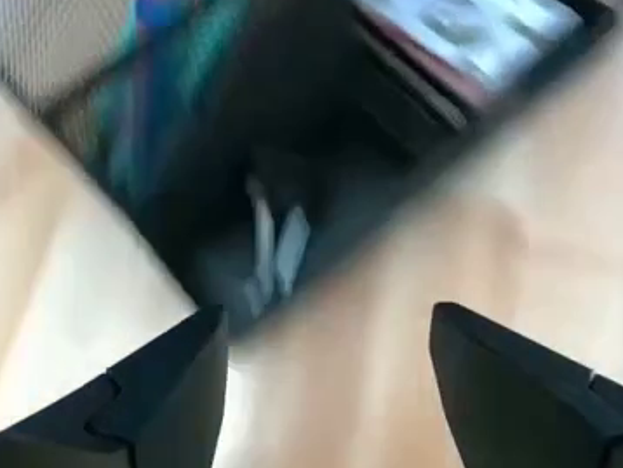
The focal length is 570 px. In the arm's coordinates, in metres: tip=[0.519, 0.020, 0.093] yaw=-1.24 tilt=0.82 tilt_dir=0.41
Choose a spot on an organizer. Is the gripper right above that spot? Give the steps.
Organizer: pixel (288, 106)
Where the gripper would land: (334, 409)
Gap right in the image ≈ -0.012 m
Gap up in the image ≈ 0.092 m
Image right, in the arm's axes = (cos(yaw), sin(yaw)) = (cos(-1.24), sin(-1.24)) = (0.325, -0.946)
Image up, in the arm's axes = (-sin(yaw), cos(yaw)) = (0.946, 0.325)
Move = gap right × image right + gap up × image up = -0.012 × (0.325, -0.946) + 0.092 × (0.946, 0.325) = (0.083, 0.041) m
Goal = tip + move = (0.519, 0.020) + (0.083, 0.041) = (0.602, 0.061) m
Length of the move = √(0.083² + 0.041²) = 0.093 m
Lined up (within 0.02 m)? 0.093 ≥ 0.02, so no
